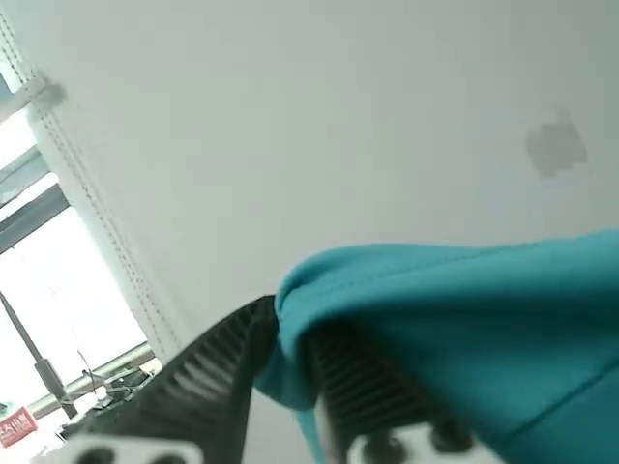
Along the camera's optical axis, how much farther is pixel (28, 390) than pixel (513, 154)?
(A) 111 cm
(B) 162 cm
B
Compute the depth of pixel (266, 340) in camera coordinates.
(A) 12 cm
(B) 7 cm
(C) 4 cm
A
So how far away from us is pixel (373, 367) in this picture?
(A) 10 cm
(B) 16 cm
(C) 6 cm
A
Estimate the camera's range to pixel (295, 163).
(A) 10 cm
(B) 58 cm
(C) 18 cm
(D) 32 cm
B
